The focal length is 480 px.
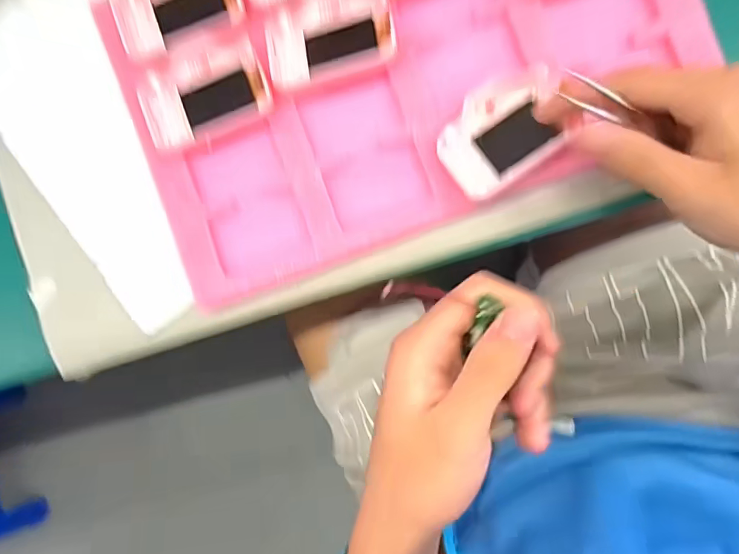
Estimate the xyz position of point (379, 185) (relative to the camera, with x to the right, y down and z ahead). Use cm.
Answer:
(0.7, -6.0, 32.3)

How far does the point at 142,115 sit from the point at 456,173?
0.703ft

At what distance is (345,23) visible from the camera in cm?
32.7

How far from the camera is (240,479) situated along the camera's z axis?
4.845 feet

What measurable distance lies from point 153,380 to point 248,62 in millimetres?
1179

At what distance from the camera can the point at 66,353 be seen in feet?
1.21

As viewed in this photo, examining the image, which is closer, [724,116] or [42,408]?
[724,116]

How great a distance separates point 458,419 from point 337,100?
0.748 ft

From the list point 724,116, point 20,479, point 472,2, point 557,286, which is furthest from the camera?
point 20,479

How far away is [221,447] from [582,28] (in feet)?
4.76

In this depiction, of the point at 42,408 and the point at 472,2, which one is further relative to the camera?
the point at 42,408

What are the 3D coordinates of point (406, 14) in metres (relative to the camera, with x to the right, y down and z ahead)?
(0.025, -0.172, 0.322)

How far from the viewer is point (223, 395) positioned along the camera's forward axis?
147.8cm

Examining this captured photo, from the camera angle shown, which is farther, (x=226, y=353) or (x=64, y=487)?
(x=226, y=353)

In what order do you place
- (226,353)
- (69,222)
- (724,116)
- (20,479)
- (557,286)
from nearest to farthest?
(724,116), (69,222), (557,286), (20,479), (226,353)

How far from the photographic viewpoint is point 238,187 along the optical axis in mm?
336

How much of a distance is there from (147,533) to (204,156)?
51.06 inches

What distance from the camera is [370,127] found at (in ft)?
1.07

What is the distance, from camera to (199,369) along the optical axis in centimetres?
143.2

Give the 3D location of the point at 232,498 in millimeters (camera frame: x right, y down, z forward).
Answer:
(-411, 669, 1459)

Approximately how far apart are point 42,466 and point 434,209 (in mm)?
1222

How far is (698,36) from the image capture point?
291 mm

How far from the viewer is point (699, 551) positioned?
0.799ft
